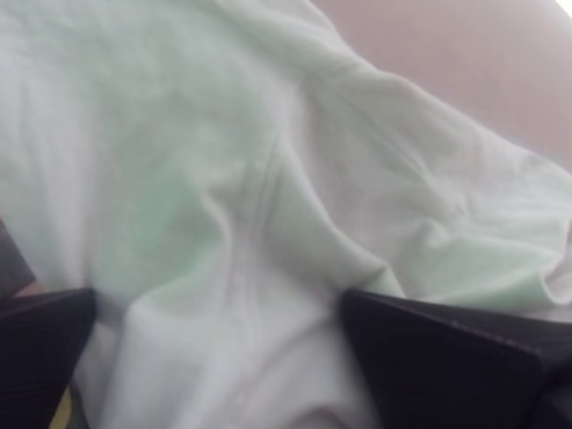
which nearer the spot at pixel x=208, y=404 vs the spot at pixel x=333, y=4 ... The spot at pixel x=208, y=404
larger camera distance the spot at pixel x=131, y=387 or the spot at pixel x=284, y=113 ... The spot at pixel x=284, y=113
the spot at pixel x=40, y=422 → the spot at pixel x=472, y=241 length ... 12 centimetres
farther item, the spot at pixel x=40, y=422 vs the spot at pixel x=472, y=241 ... The spot at pixel x=472, y=241
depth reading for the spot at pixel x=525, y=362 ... 5 centimetres
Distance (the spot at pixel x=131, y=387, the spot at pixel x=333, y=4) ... 14 centimetres
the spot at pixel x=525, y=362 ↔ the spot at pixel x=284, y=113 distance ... 8 centimetres
